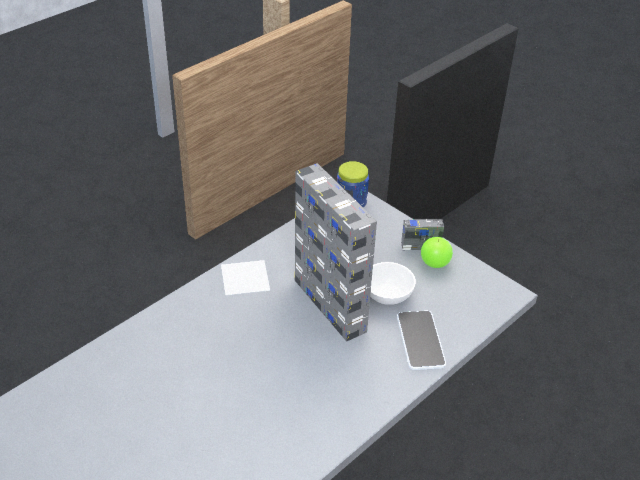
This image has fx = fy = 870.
**In the actual world, the phone at pixel <421, 340> is how far from the tile at pixel <245, 277>?**
0.42 metres

**What distance separates the box at pixel <420, 232> from the camera?**
2.00 metres

**How far from the camera would you say the tile at pixel <245, 277> is?**
1.95 metres

**How far is the box at pixel <420, 232> located from the jar at pixel <354, 180>?**
0.21 metres

**farther from camera: the surface at <528, 282> than the jar at pixel <354, 180>?**
yes

